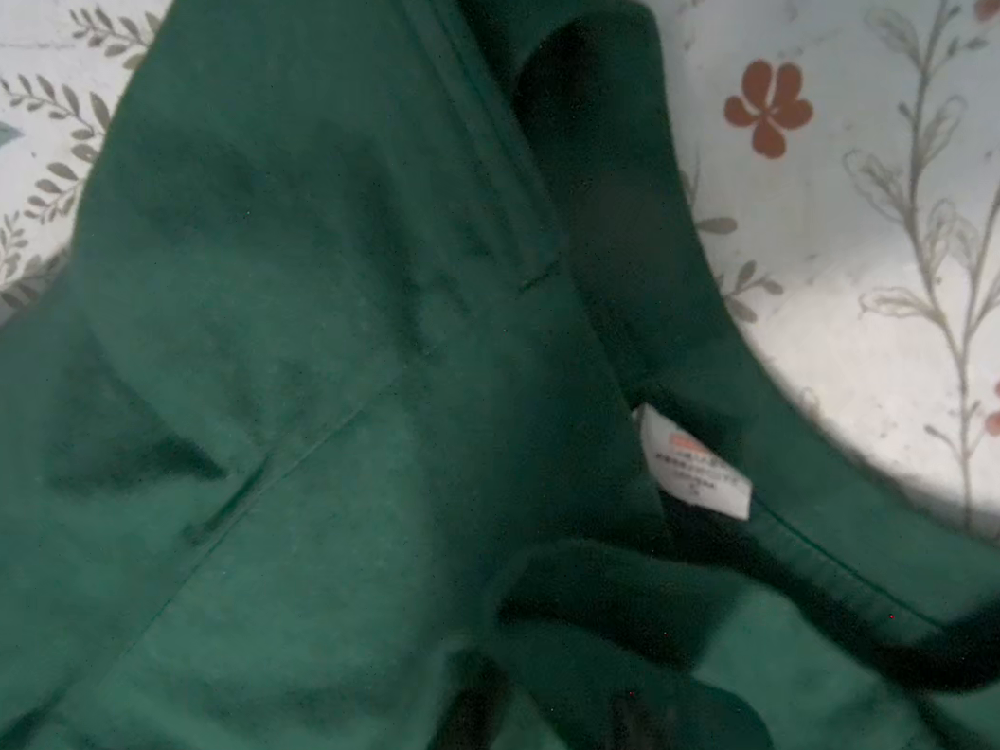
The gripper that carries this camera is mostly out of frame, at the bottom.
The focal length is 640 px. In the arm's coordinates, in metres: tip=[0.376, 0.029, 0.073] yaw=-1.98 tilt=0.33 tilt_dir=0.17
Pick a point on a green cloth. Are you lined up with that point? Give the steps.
Green cloth: at (76, 657)
Spot straight below the gripper: (594, 530)
Gap right in the image ≈ -0.143 m
Gap up in the image ≈ -0.042 m
Image right, in the arm's axes = (cos(yaw), sin(yaw)) = (cos(-1.98), sin(-1.98)) = (-0.398, -0.917)
Image up, in the arm's axes = (-sin(yaw), cos(yaw)) = (0.917, -0.398)
Move = gap right × image right + gap up × image up = -0.143 × (-0.398, -0.917) + (-0.042) × (0.917, -0.398) = (0.018, 0.148) m
Target = tip + move = (0.376, 0.029) + (0.018, 0.148) = (0.394, 0.177) m
Distance to move = √(0.018² + 0.148²) = 0.149 m
Lined up (within 0.02 m)? 0.149 ≥ 0.02, so no
